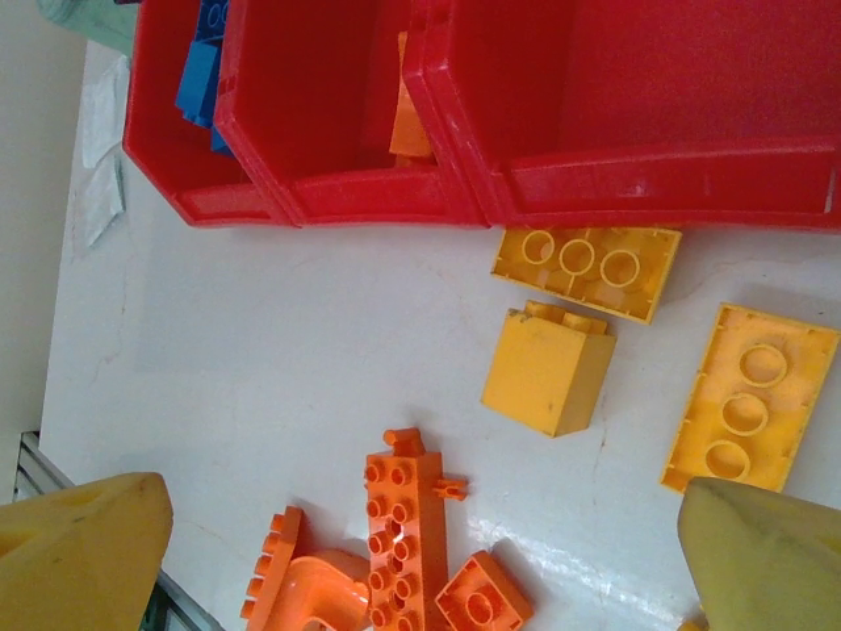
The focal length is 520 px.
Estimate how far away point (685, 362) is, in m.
0.180
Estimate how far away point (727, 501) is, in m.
0.081
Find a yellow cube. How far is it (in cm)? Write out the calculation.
Pixel: (553, 355)
Opposite edges: (530, 427), (567, 311)
Apparent span = √((567 − 530)² + (427 − 311)²) = 122 px
True span ≈ 4.3 cm
Depth = focal length × true span / apparent span = 520 × 4.3 / 122 = 18.3 cm
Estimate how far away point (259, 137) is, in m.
0.240
